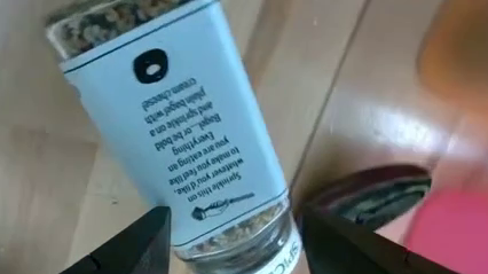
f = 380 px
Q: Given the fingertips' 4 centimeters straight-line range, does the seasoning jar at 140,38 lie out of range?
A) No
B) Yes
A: B
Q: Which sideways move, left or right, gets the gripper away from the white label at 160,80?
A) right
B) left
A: A
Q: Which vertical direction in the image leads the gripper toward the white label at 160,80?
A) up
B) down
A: A
